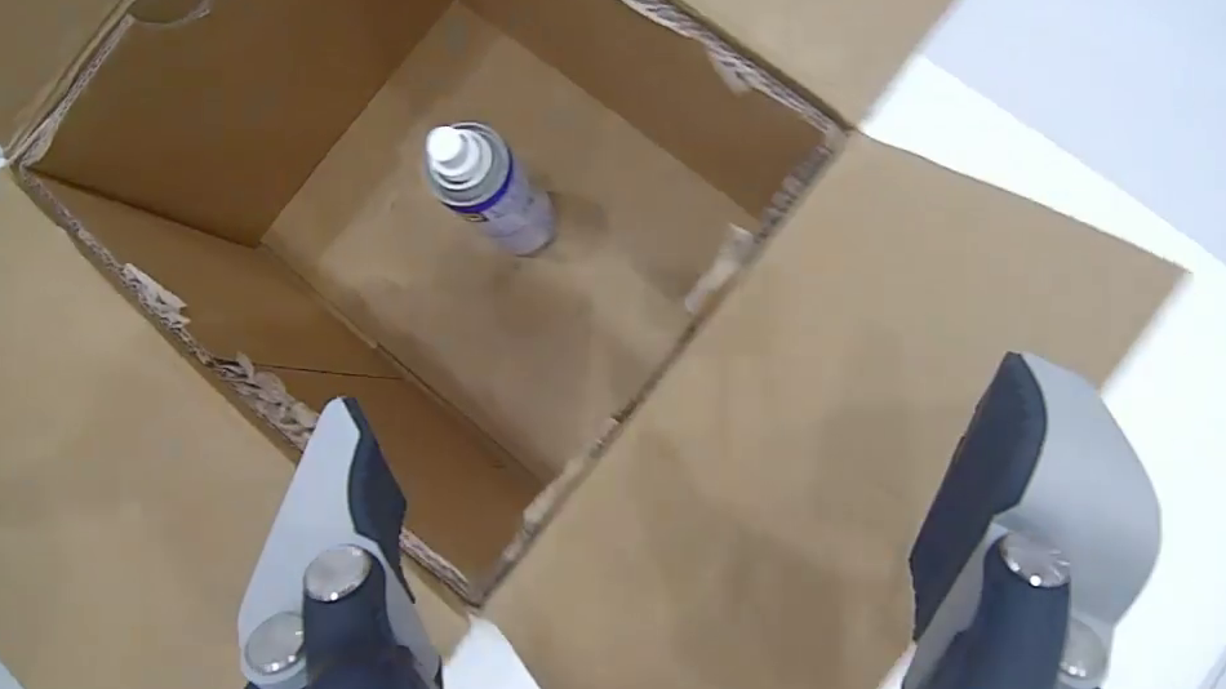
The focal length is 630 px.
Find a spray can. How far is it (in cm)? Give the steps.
Position in the image: (475, 177)
Edges: (456, 214), (518, 164)
Size in pixels = √((518 − 456)² + (214 − 164)²) = 80 px
True size ≈ 4.0 cm
Distance from the camera = focal length × true size / size in pixels = 630 × 4.0 / 80 = 31.5 cm
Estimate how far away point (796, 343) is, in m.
0.22
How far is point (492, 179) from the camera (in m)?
0.31
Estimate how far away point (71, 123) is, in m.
0.28
